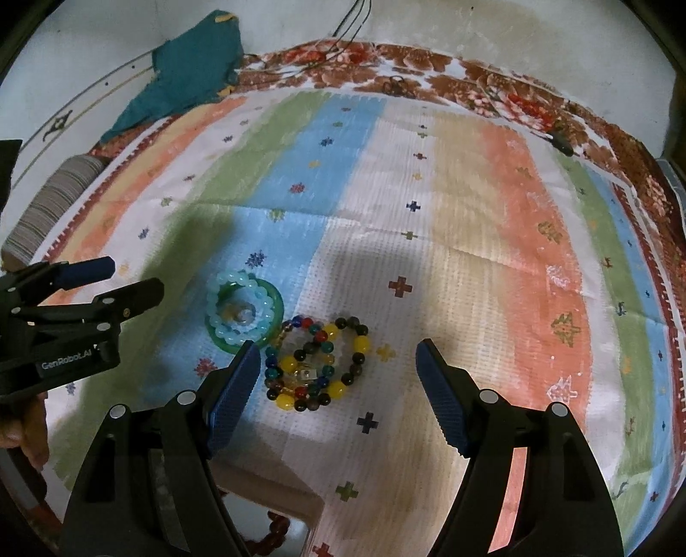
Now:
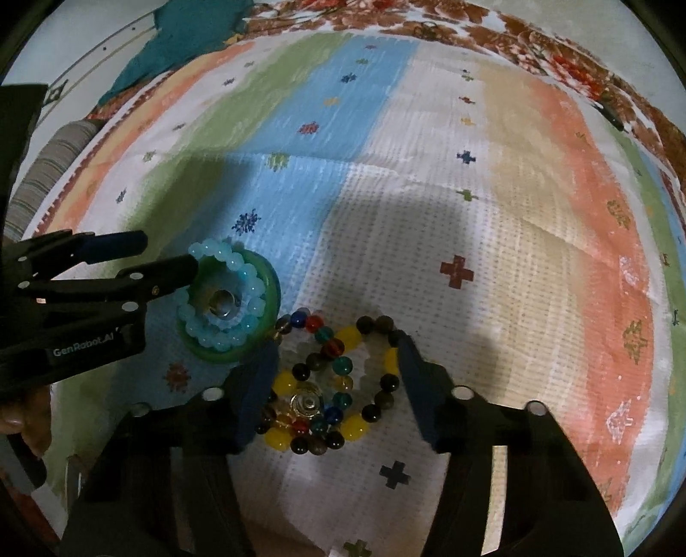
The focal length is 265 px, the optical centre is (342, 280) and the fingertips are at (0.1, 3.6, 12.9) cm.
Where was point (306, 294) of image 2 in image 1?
[301, 306]
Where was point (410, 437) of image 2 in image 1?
[376, 394]
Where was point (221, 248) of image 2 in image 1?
[240, 276]
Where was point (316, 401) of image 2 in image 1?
[311, 372]
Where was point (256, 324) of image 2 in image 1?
[268, 327]
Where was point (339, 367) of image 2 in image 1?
[325, 347]
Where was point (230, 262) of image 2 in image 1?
[248, 286]
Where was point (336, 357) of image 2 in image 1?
[323, 341]
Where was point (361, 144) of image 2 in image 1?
[336, 201]
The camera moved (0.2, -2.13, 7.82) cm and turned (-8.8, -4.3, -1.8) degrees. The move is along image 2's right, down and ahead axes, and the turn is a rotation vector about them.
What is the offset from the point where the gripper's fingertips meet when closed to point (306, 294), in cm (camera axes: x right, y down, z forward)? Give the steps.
Match in image 1: (301, 306)
Lens distortion: small
Without the rotation = (301, 306) rotated by (8.8, 4.3, 1.8) degrees = (321, 264)
Disparity in y = 264 - 294 = -30 px
Pixels from centre = 264 - 280 = -16 px
Depth = (focal length * move down - pixels from centre * move ahead) / disparity = (265 * (-2.13) - (-16) * 7.82) / (-30) = (-564.45 - (-125.12)) / (-30) = -439.33 / (-30) = 14.6 cm
Right of the camera = (x - centre x) * depth / focal length = (306 - 342) * 14.6 / 265 = -2.0 cm
Down from the camera = (y - centre y) * depth / focal length = (294 - 280) * 14.6 / 265 = 0.8 cm
Offset = (right, down, depth) - fingertips = (-2.0, 0.8, 14.6) - (0.1, 3.6, 12.9) = (-2.1, -2.8, 1.7) cm
Would the fingertips close on that exact spot? no
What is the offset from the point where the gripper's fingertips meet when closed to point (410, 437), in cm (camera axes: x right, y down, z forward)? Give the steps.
Match in image 1: (376, 394)
Lens distortion: too large to triangulate
Depth by eye ≈ 11.3 cm
Right of the camera ≈ 3.4 cm
Down from the camera ≈ 7.9 cm
Offset = (right, down, depth) - fingertips = (3.4, 7.9, 11.3) - (0.1, 3.6, 12.9) = (3.3, 4.3, -1.6) cm
Would the fingertips close on that exact spot? no
